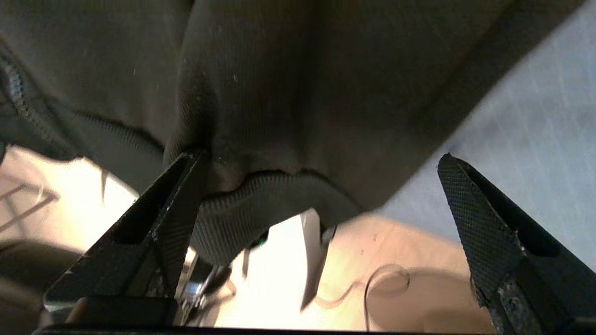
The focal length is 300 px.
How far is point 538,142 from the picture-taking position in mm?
191

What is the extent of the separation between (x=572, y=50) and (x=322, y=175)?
14.4 centimetres

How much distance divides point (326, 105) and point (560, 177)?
0.177 meters

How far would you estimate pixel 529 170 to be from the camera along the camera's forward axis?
0.675ft

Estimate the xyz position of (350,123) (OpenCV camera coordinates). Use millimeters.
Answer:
(25, -22, 145)

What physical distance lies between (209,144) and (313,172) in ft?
0.210

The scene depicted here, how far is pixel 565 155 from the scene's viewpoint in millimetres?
189

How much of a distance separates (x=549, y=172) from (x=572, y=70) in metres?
0.073

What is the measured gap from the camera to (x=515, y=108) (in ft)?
0.599

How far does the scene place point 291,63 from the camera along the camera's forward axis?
0.423 feet

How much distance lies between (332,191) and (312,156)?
0.027 m

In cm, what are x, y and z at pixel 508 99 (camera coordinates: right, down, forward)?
(12.7, -4.2, 18.0)

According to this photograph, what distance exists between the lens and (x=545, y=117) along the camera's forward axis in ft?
0.590

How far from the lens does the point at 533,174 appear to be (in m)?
0.206

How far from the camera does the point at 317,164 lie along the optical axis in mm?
168

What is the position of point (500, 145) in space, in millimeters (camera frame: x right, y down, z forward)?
(136, -15, 201)

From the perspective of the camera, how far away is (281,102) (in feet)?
0.455
